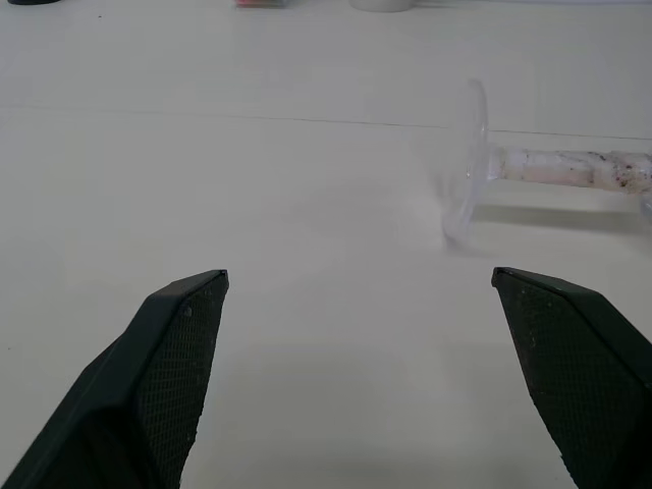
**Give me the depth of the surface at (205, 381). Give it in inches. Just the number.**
3

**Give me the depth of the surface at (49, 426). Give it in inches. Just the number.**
2

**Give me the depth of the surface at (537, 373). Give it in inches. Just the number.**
3

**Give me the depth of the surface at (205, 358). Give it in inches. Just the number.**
3

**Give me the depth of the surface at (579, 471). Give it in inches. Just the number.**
3

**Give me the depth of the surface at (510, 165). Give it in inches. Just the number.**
8

